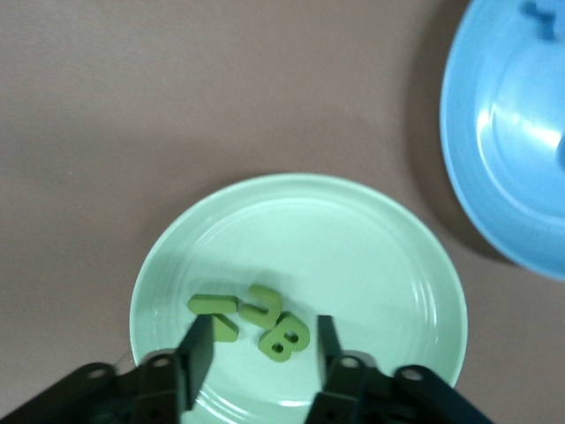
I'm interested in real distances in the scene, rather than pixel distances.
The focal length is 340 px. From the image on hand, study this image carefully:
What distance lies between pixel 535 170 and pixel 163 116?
8.44 inches

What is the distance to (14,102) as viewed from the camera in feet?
0.662

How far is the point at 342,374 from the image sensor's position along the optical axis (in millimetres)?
109

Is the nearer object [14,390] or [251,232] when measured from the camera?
[251,232]

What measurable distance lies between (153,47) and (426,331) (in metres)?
0.236

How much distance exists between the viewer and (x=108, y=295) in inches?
8.92

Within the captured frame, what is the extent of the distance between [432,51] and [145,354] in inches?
9.58

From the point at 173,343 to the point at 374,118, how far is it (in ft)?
0.611

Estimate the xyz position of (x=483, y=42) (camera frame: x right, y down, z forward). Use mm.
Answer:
(100, -88, 172)

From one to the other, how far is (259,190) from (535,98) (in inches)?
6.17

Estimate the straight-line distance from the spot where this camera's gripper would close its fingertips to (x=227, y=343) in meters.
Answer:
0.072

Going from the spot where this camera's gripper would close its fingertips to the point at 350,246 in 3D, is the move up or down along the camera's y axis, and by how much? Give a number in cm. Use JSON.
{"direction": "up", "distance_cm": 4.4}

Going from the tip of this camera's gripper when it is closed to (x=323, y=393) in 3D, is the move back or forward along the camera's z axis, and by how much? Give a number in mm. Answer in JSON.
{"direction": "back", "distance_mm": 71}

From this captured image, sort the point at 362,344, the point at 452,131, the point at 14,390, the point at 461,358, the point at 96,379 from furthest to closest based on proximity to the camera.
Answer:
1. the point at 14,390
2. the point at 362,344
3. the point at 461,358
4. the point at 452,131
5. the point at 96,379

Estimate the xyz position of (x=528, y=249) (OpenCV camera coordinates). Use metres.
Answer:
(0.135, 0.019, 0.188)

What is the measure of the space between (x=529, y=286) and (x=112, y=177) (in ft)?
0.889

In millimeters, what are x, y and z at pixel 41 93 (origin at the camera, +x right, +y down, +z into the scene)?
(-144, -72, 200)

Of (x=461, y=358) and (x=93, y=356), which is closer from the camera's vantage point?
(x=461, y=358)

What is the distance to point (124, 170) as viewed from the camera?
0.684ft

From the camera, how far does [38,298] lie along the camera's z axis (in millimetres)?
229

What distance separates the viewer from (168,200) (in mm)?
211

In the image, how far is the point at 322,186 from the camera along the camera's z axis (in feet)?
0.607

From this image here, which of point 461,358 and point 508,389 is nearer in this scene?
point 461,358

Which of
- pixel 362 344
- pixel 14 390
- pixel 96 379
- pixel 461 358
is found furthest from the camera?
pixel 14 390

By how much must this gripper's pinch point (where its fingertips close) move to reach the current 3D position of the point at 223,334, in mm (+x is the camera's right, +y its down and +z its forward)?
(-29, 13, 52)

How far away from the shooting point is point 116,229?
217 mm

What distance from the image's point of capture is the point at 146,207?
0.213 m
